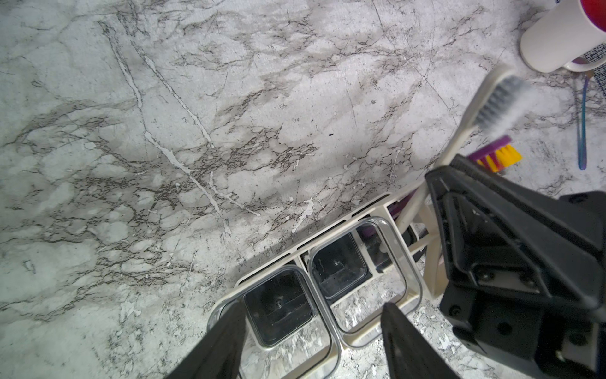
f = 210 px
Input: Should you shift left or right to be lined up with the toothbrush at (x=503, y=109)? Reply in plain English.
Output: My answer: right.
Input: The toothbrush at (x=503, y=109): still ahead of the fingertips after they advance 6.4cm in the direction they face? Return a boolean.
Output: false
Input: Say whether I should move up or down, in my camera's view, to point at the toothbrush at (x=503, y=109). Reply in plain English.
Output: Go up.
